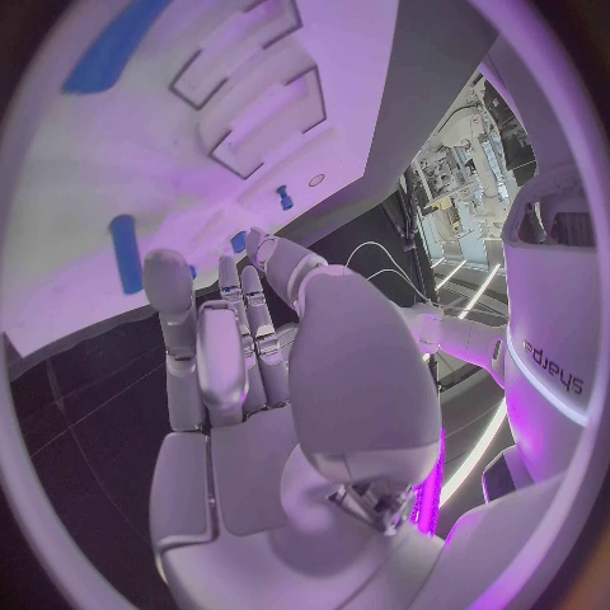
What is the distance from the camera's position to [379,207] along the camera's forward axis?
641mm

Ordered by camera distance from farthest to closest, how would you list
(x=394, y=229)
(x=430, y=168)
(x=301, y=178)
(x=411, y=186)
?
(x=430, y=168)
(x=394, y=229)
(x=411, y=186)
(x=301, y=178)

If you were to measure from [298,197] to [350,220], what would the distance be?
0.487 metres

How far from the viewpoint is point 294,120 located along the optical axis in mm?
79

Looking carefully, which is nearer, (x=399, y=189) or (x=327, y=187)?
(x=327, y=187)

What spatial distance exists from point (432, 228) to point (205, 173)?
4.057m

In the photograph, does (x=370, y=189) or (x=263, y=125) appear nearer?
(x=263, y=125)

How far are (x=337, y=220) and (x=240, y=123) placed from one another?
0.489 metres

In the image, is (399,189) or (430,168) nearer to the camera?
(399,189)

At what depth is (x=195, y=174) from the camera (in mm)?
94

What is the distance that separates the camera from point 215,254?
0.245 metres

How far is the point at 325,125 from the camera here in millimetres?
114

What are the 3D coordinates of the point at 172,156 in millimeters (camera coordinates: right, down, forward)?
(-75, -70, 70)

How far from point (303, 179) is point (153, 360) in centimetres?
83.3

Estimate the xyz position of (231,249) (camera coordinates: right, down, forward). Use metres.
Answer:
(-0.110, -0.071, 0.263)

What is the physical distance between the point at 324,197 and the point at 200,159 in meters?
0.232

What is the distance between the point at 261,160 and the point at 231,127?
35 millimetres

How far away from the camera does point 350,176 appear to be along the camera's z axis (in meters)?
0.239

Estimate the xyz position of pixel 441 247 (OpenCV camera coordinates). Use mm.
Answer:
(3076, -984, 2864)

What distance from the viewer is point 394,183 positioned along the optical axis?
0.417 metres

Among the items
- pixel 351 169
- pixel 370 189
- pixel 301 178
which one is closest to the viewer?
pixel 301 178

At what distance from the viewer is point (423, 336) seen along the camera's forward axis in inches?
15.89

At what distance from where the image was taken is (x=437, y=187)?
7.231 ft
